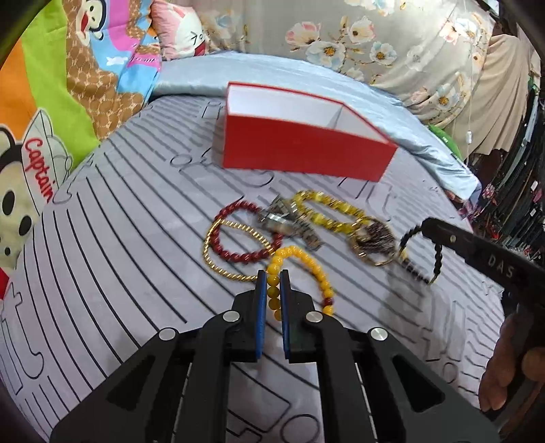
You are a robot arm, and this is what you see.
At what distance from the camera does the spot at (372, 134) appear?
287 millimetres
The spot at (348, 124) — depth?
348 millimetres
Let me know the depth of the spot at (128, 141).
229 millimetres
